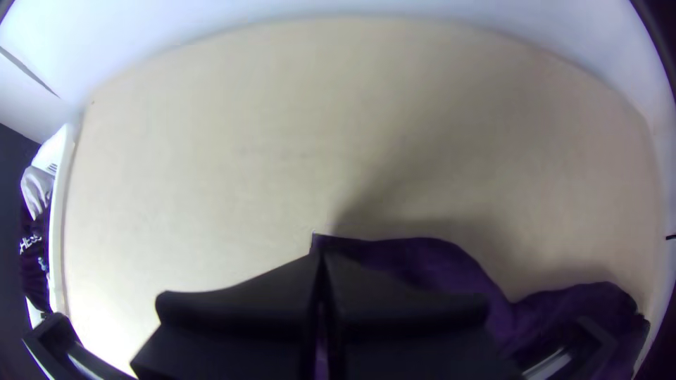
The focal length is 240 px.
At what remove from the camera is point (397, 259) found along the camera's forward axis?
0.409 feet

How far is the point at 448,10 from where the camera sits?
23.3cm

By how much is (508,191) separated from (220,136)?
0.681ft

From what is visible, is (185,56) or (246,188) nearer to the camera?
(246,188)

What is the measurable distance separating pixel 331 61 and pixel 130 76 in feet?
0.789

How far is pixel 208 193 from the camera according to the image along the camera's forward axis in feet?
0.496

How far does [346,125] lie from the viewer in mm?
152

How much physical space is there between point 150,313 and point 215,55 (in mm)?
227

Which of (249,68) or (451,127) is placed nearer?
(451,127)

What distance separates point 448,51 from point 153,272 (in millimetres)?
298

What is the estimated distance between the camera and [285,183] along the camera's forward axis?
14.7 cm

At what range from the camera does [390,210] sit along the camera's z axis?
5.41 inches

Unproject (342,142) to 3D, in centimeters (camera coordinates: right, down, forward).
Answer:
(1.4, -3.3, 14.9)

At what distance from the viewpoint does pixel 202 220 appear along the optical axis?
0.147 m

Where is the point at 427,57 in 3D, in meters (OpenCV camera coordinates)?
(0.086, -0.111, 0.160)

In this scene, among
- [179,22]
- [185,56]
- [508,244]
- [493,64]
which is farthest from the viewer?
[179,22]

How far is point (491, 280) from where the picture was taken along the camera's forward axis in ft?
0.395

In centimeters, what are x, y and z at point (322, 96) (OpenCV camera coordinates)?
(0.1, -6.8, 15.8)

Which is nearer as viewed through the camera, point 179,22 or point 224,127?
point 224,127

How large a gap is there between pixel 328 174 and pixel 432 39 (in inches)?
6.17

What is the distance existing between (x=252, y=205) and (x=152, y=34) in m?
0.366

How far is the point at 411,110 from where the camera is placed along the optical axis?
0.493ft

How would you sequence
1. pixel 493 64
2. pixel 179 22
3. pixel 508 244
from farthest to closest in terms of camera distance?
pixel 179 22 > pixel 493 64 > pixel 508 244
